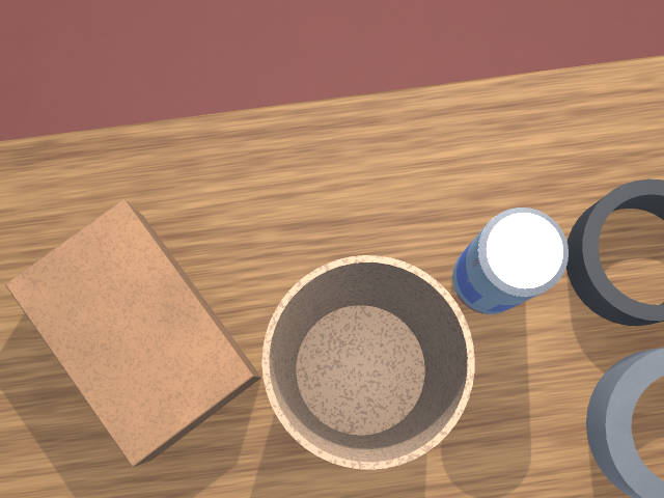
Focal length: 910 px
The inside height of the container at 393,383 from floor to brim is 19 centimetres.
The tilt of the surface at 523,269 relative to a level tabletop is 0°.
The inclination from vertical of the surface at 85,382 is 90°.
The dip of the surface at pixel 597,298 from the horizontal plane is 89°.
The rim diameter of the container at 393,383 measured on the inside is 10 centimetres.
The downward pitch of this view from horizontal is 81°.
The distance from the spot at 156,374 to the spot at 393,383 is 17 centimetres.
